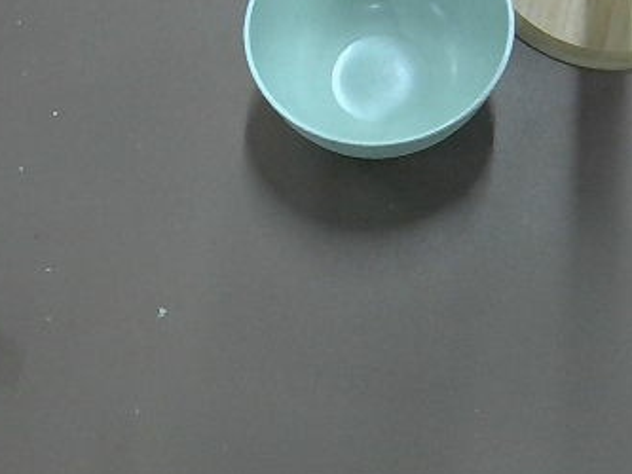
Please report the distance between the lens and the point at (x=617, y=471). 16 in.
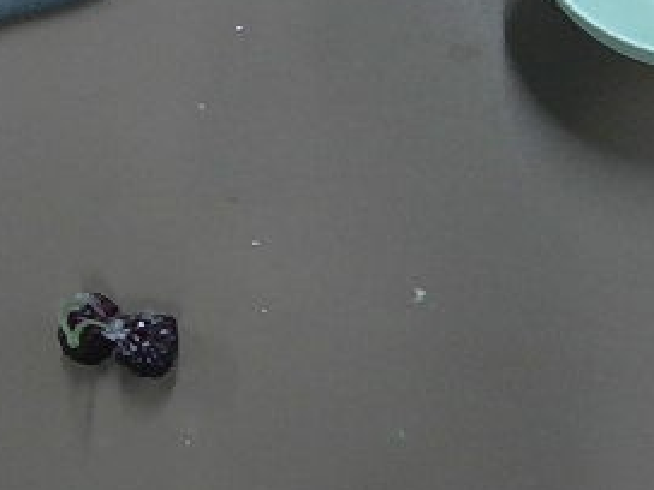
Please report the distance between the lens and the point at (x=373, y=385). 17 in.
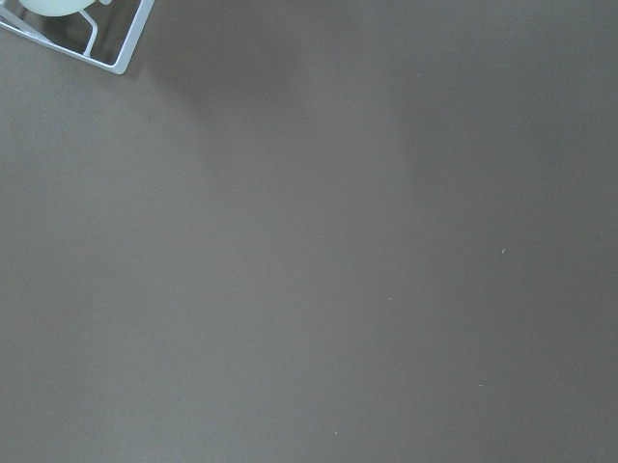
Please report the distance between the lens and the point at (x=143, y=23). 14 in.
